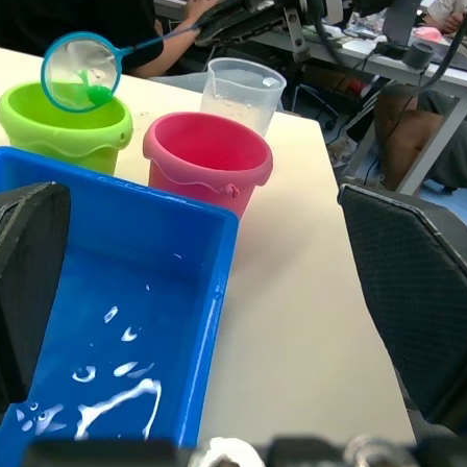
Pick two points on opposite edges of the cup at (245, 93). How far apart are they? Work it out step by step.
Physical span ≈ 8.5 cm
Endpoints: (206, 78), (276, 106)
Span in pixels = sqrt((276 - 206)^2 + (106 - 78)^2) = 75 px
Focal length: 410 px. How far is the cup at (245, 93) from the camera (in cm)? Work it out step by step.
Depth = focal length * physical span / span in pixels = 410 * 8.5 / 75 = 46.5 cm
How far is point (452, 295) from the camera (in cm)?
6.2
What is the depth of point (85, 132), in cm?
32.2
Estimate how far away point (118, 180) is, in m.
0.295
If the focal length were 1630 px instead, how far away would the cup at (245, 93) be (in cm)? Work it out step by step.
Depth = focal length * physical span / span in pixels = 1630 * 8.5 / 75 = 184.7 cm
